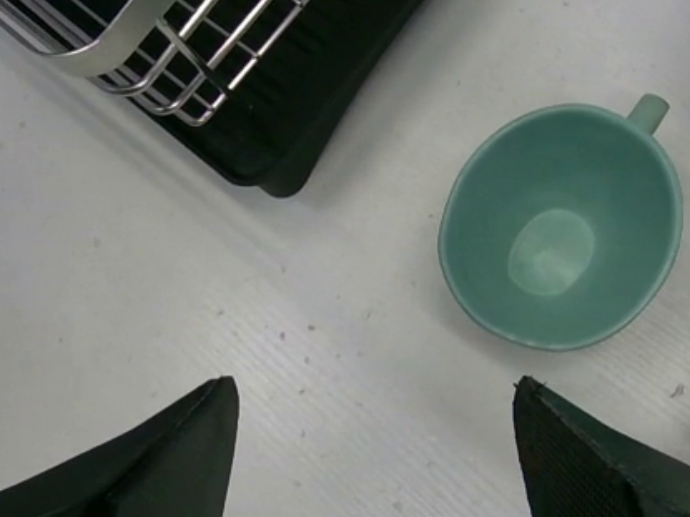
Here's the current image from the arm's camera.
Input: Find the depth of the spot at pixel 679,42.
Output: 30.0 cm
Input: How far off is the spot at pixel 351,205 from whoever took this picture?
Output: 32.9 cm
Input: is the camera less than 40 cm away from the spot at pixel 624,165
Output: Yes
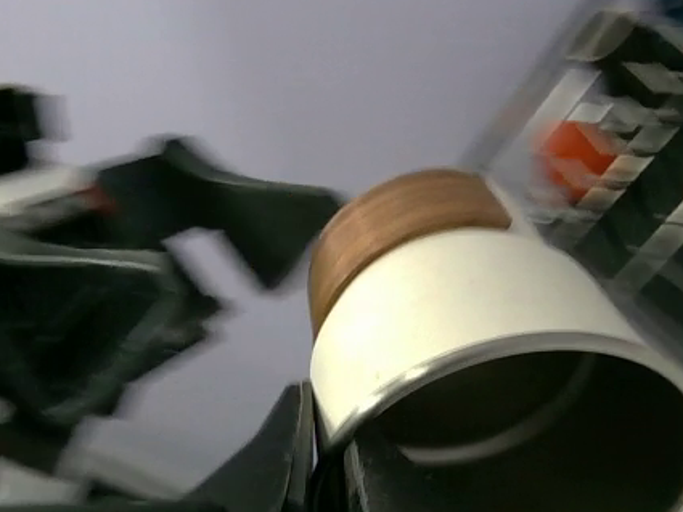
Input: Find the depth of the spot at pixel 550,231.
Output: 57.2 cm
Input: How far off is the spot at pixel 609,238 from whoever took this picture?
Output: 49.5 cm
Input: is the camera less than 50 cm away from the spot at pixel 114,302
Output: Yes
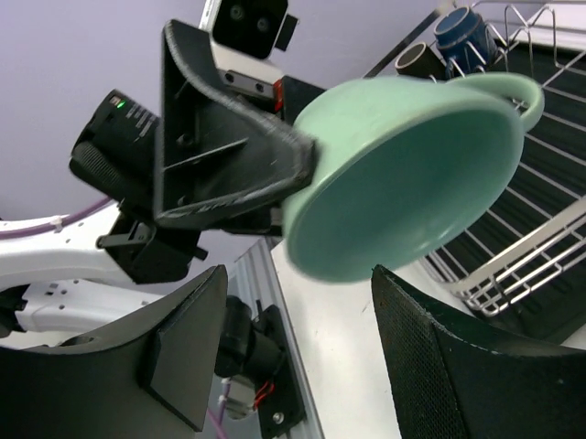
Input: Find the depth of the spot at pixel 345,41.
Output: 58.5 cm
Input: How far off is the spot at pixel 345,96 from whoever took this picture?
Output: 12.6 cm
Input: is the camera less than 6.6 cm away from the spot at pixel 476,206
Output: No
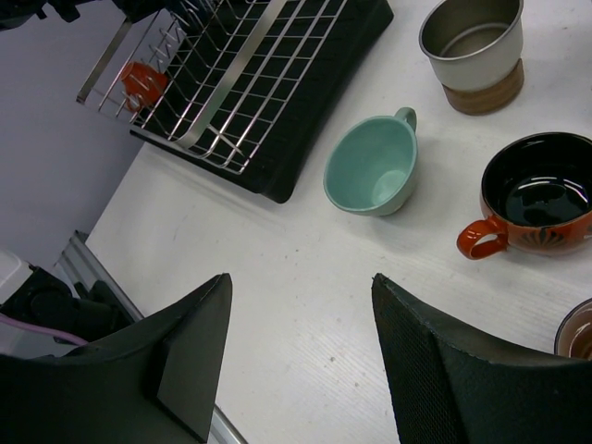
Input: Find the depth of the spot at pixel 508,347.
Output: 7.0 cm
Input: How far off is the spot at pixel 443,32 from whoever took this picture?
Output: 32.2 cm
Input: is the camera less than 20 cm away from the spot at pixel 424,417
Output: Yes
